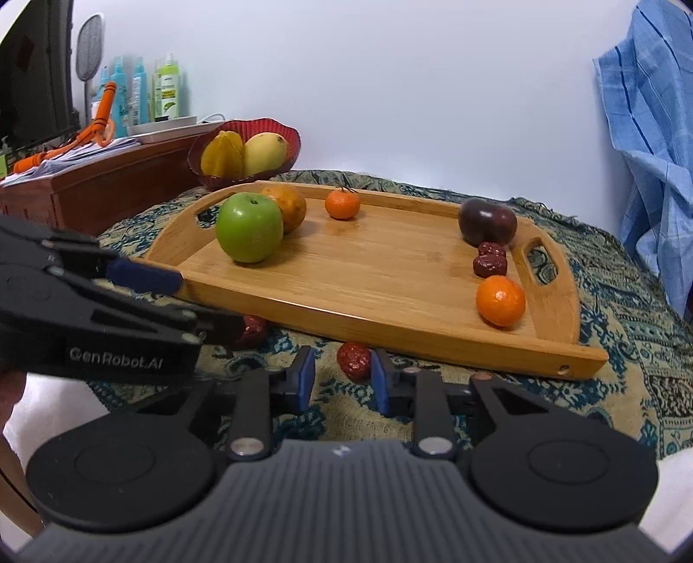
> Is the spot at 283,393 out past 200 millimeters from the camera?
no
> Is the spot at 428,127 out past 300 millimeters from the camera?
yes
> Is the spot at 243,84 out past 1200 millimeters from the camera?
no
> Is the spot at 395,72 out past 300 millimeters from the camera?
yes
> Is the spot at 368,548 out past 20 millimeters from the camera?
yes
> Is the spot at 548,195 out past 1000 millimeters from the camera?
no
